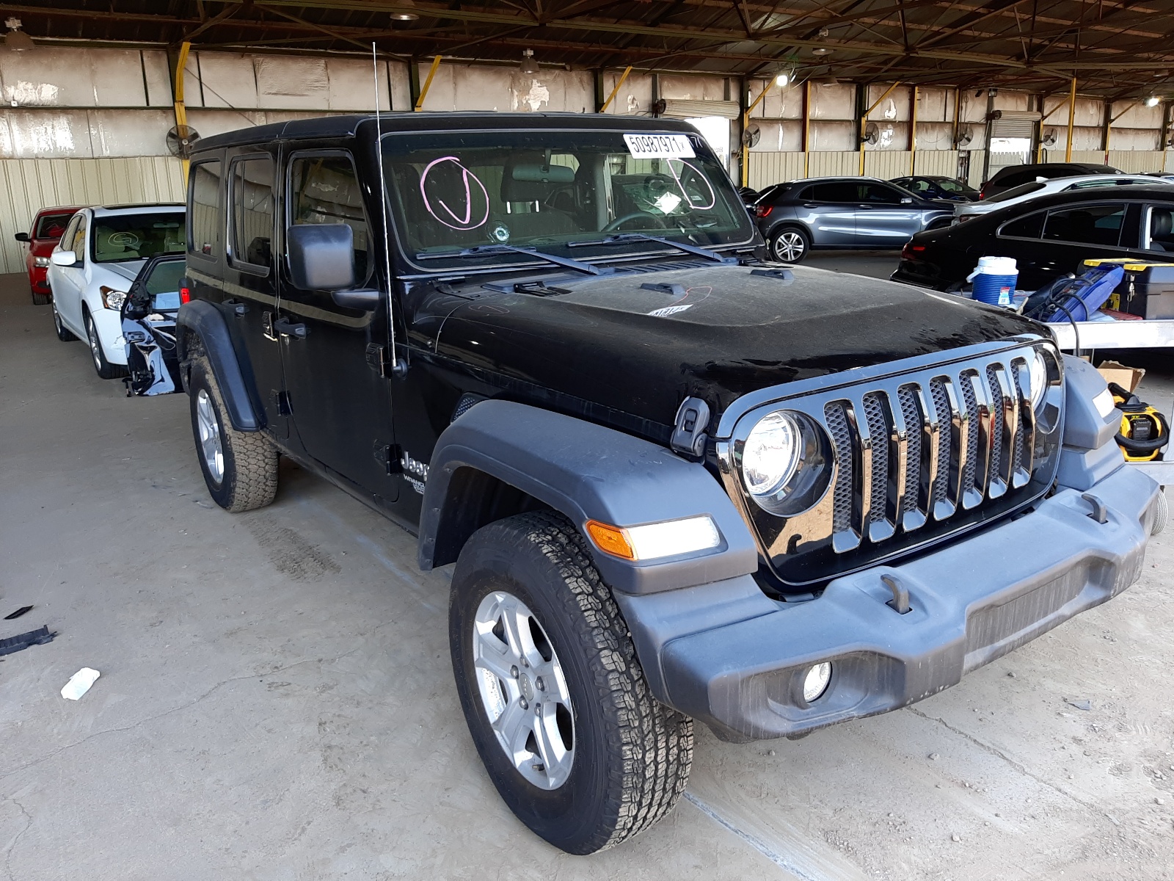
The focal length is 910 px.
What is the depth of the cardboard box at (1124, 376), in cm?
497.7
